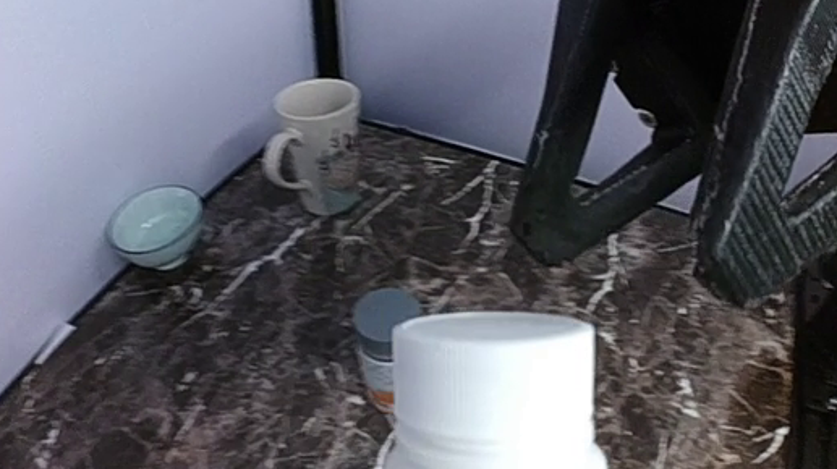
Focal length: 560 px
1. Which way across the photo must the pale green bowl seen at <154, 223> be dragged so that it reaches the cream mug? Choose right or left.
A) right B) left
A)
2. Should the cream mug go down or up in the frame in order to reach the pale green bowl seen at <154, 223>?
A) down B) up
A)
